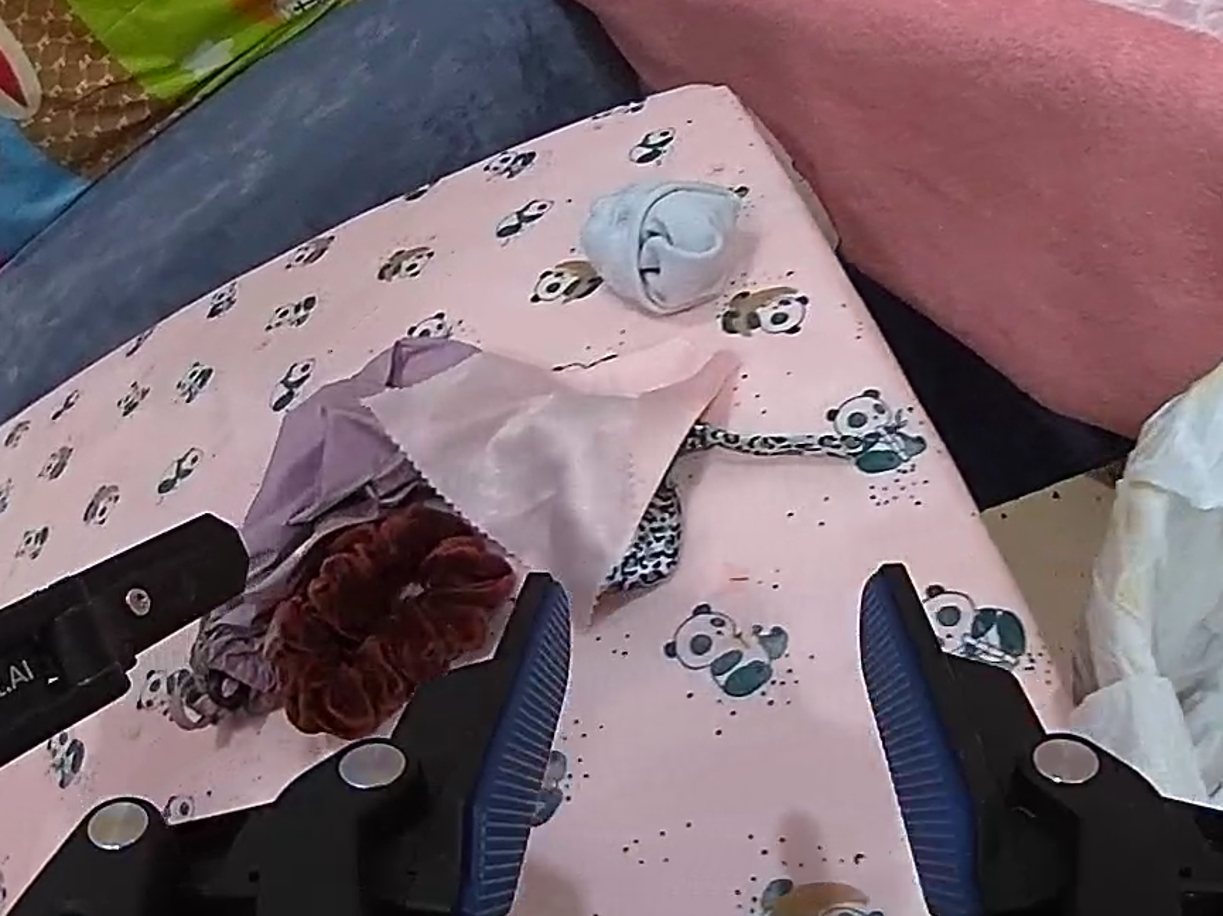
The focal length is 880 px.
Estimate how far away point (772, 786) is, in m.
0.219
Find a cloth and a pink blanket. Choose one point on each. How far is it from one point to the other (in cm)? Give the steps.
Cloth: at (656, 245), depth ≈ 33.0 cm
Pink blanket: at (1128, 60), depth ≈ 33.3 cm
Difference in the image plane ≈ 22.1 cm
Depth difference = 33.3 - 33.0 = 0.3 cm
Straight-line distance = √(difference in the image plane² + depth difference²) = √(22.1² + 0.3²) = 22.1 cm
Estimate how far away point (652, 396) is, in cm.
30.8
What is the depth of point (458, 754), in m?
0.084
